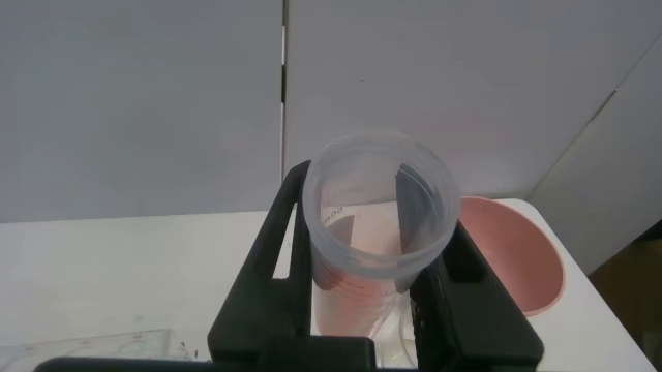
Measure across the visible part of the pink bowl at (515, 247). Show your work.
Real size ≈ 13.8 cm
Edges: (480, 197), (554, 303)
Apparent size = √((554 − 480)² + (303 − 197)²) = 129 px
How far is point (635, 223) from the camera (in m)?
0.690
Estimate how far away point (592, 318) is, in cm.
39.9
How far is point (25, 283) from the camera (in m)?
0.352
